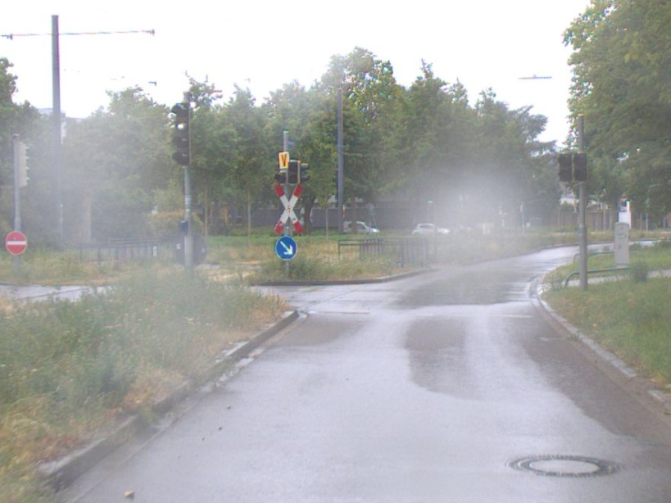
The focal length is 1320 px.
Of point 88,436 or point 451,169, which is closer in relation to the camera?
point 88,436

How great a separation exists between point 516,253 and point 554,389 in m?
48.6

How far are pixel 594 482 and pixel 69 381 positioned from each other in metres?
4.18

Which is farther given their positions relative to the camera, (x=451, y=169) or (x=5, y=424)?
(x=451, y=169)

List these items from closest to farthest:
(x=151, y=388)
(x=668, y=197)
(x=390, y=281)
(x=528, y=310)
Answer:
(x=151, y=388) < (x=528, y=310) < (x=390, y=281) < (x=668, y=197)

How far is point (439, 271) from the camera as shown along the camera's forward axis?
44.6 metres

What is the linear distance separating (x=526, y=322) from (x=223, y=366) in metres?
9.82

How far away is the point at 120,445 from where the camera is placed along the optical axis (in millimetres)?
8739

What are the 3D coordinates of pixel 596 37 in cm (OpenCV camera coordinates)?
(1466, -1148, 7329)

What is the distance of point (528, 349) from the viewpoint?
16.9 meters

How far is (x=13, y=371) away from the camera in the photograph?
9.64 metres

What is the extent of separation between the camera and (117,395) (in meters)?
10.1

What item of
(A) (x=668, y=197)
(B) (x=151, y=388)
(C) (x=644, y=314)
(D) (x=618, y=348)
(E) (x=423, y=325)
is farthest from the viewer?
(A) (x=668, y=197)

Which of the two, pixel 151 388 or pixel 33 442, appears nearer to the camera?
pixel 33 442

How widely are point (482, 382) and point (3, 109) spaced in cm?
4900

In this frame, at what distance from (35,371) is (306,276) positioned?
2509 centimetres

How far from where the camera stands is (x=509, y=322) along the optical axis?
21.5 metres

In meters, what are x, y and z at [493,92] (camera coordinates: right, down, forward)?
(8.02, -7.70, 66.57)

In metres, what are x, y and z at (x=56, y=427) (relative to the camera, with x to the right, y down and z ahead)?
(-1.82, 1.10, 8.93)

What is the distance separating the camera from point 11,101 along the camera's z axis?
196 ft

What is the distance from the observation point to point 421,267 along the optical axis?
44.6 m

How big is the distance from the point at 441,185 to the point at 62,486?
47.0 meters

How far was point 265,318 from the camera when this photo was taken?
19.8m
